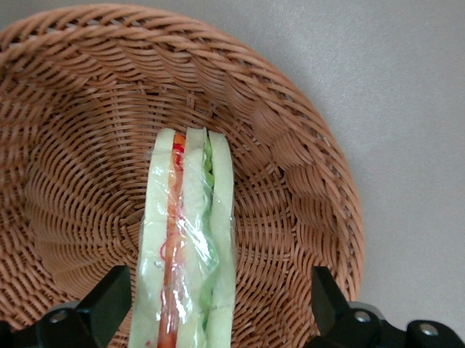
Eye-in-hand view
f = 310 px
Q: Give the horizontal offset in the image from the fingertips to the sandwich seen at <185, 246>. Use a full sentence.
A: The left/right displacement of the sandwich seen at <185, 246> relative to the tool tip is 0.8 inches left.
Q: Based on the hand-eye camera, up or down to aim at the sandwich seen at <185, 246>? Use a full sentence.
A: In the wrist camera image, pointing straight at the sandwich seen at <185, 246> requires the gripper to move up.
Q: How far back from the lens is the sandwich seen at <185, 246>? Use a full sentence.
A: From the lens, the sandwich seen at <185, 246> is about 6.3 inches away.
